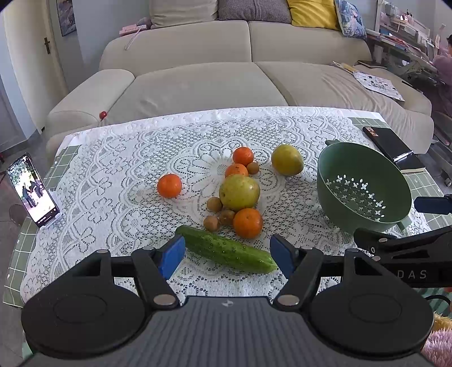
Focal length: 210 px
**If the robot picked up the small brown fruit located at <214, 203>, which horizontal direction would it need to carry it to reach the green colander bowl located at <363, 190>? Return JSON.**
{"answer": "right"}

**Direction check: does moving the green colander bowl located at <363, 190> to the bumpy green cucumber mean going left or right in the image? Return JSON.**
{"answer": "left"}

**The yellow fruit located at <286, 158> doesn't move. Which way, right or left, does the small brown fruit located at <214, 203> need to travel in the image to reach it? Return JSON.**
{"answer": "right"}

